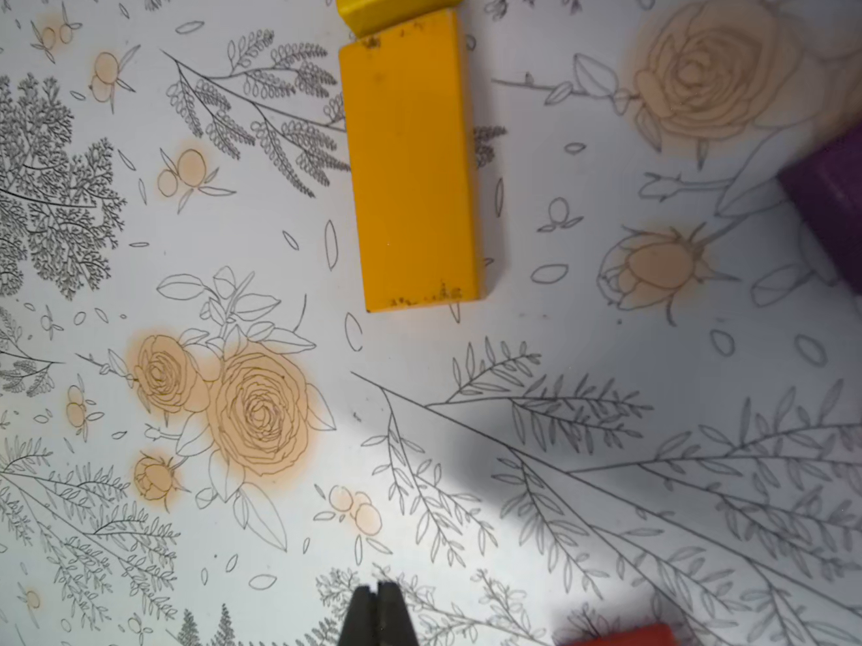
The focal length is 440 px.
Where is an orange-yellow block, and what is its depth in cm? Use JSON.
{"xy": [402, 69], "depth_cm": 10.4}
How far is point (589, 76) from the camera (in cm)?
10.3
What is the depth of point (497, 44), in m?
0.109
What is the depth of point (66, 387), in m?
0.183
